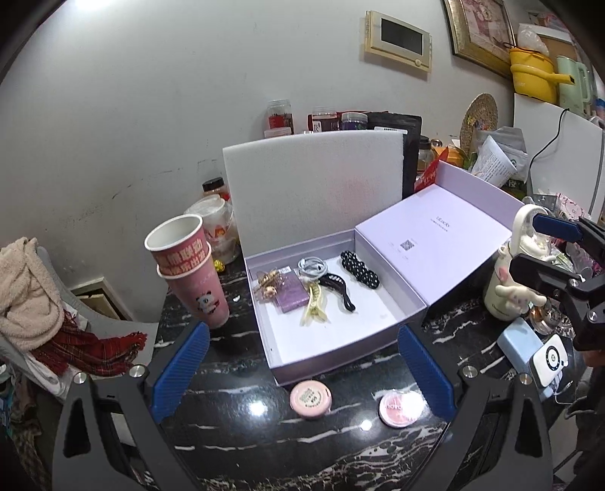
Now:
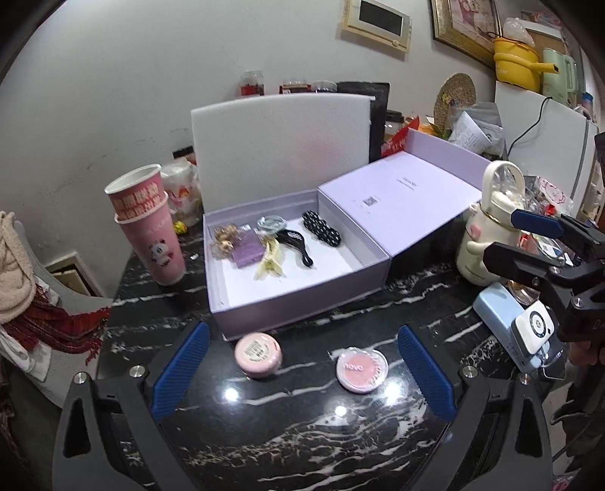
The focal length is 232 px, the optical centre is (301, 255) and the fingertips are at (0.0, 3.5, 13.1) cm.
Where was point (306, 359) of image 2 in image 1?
[352, 400]
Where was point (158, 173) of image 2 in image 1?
[200, 227]
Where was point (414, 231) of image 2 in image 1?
[449, 279]
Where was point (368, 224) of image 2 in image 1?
[406, 270]
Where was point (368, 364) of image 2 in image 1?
[406, 403]
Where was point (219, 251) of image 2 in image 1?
[263, 295]
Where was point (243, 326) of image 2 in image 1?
[296, 374]
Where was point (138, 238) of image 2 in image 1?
[185, 292]
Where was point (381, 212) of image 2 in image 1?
[418, 256]
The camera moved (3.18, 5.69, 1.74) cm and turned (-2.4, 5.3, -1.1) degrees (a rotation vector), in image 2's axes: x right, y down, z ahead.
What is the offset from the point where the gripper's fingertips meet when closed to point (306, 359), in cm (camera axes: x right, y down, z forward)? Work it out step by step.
In image 1: (352, 400)
Lens distortion: too large to triangulate
Depth ≈ 23.9 cm
Right of the camera ≈ 0.5 cm
Down from the camera ≈ 11.5 cm
Offset = (right, down, depth) − fingertips = (0.5, 11.5, 23.9) − (0.0, 3.5, 13.1) = (0.5, 8.0, 10.8) cm
Between the fingers? no
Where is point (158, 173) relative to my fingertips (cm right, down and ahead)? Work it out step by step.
In image 1: (200, 227)
Lens distortion: too large to triangulate
Depth ≈ 24.5 cm
Right of the camera ≈ -18.5 cm
Down from the camera ≈ -10.6 cm
Offset = (right, down, depth) − fingertips = (-18.5, -10.6, 24.5) − (0.0, 3.5, 13.1) = (-18.5, -14.1, 11.4) cm
Between the fingers? no
